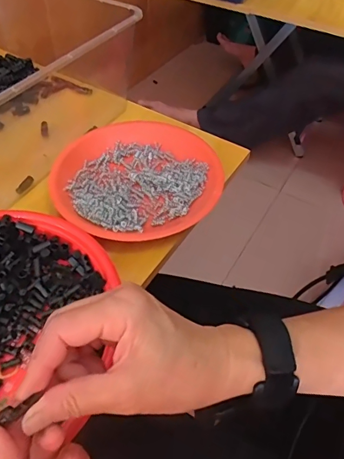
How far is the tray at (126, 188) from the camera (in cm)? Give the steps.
Edge pixels: (48, 181), (224, 181)
True span ≈ 20.9 cm
Apparent span = 224 - 48 = 176 px
Focal length ≈ 410 px
Depth = focal length × true span / apparent span = 410 × 20.9 / 176 = 48.7 cm
